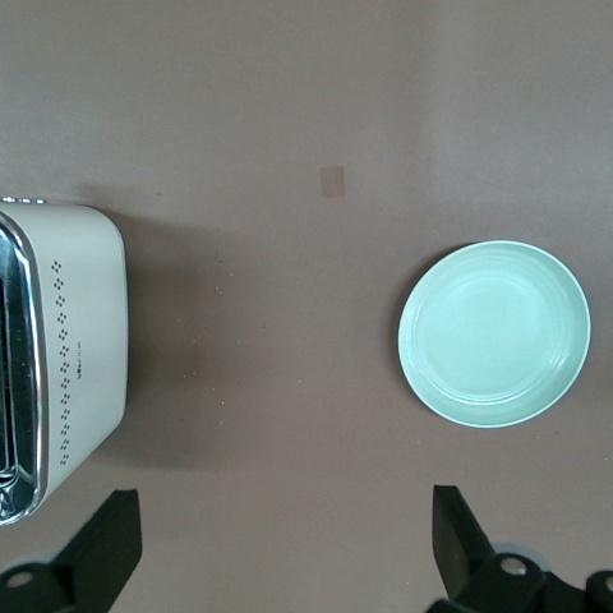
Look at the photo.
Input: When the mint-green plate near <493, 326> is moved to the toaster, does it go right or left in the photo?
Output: Left.
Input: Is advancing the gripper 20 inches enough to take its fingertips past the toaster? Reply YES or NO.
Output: YES.
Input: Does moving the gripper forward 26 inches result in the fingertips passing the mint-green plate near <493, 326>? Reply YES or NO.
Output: YES.
